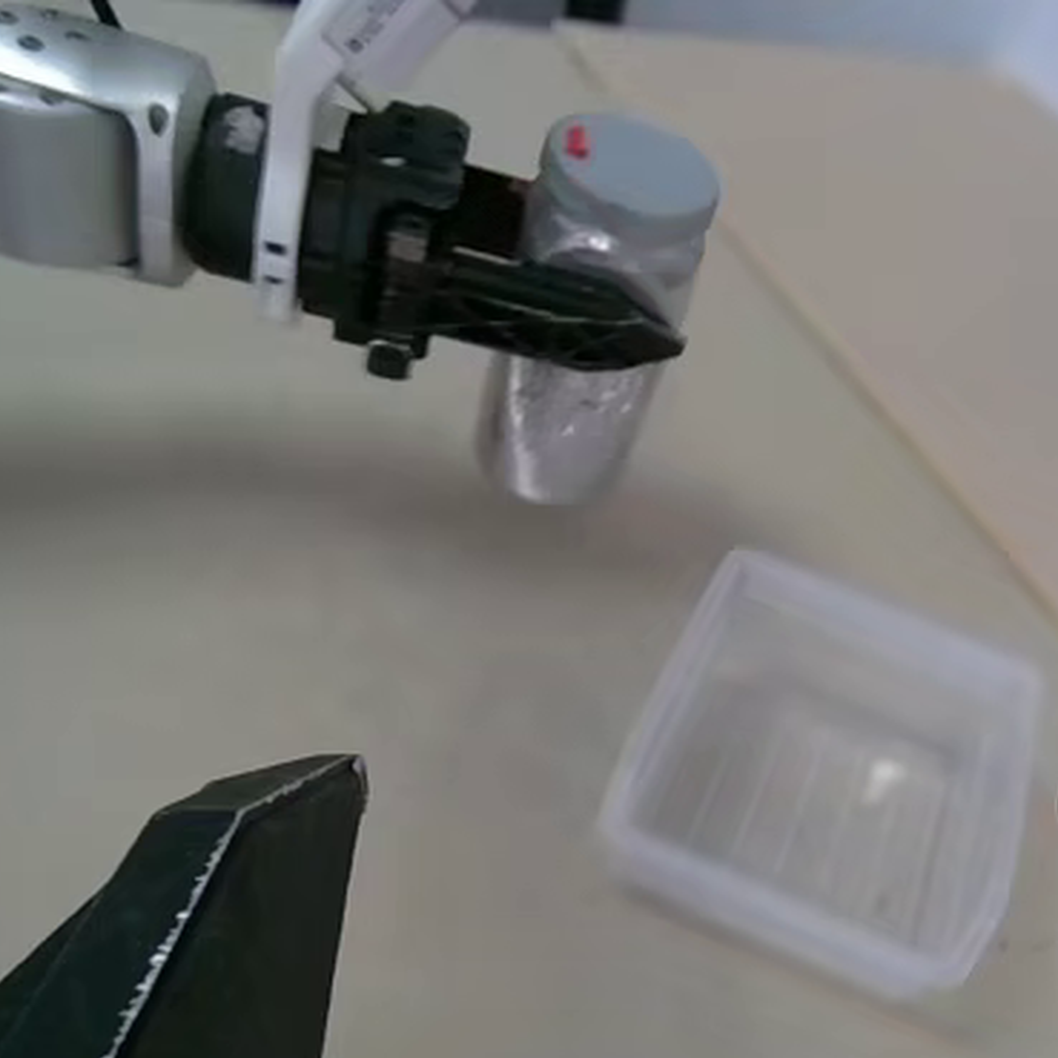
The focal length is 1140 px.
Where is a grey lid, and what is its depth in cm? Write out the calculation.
Location: (626, 173)
Opposite edges: (545, 142), (713, 214)
Size in the image = sqrt((713 - 545)^2 + (214 - 142)^2) = 183 px
Real size ≈ 4.9 cm
Distance from the camera = focal length * real size / size in the image = 1140 * 4.9 / 183 = 30.5 cm
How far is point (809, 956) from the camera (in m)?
0.306
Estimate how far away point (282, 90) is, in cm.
27.6
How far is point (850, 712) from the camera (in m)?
0.372
